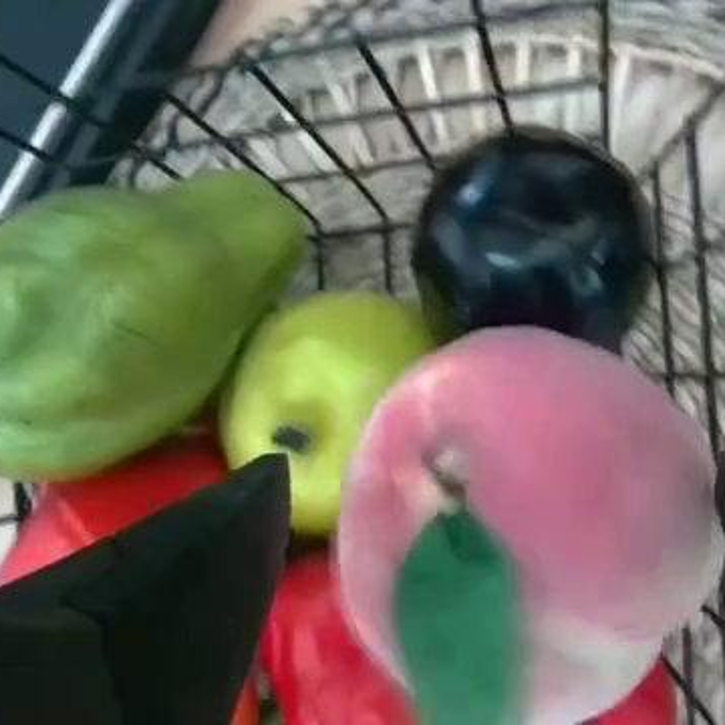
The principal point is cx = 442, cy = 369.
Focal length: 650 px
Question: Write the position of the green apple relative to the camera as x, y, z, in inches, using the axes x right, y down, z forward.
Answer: -1.3, 0.3, 6.3

